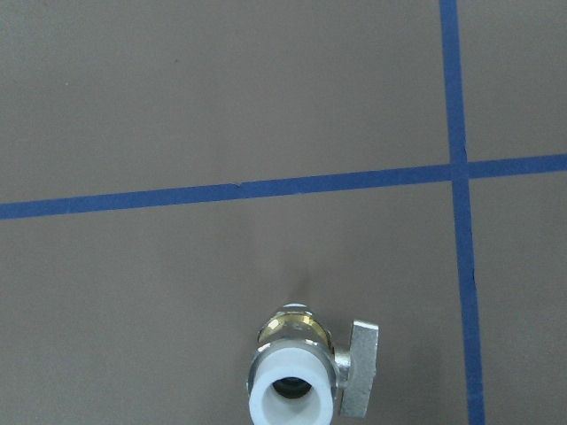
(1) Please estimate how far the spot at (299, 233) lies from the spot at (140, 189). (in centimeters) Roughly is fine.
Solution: 10 centimeters
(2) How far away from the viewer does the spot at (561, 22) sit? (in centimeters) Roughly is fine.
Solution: 24 centimeters
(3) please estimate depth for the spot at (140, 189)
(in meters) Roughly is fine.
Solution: 0.26 meters
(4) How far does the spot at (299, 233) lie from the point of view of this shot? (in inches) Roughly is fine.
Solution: 10 inches
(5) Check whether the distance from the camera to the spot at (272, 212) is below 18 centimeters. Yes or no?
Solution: No
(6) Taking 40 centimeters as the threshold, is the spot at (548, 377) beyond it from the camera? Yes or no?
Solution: No
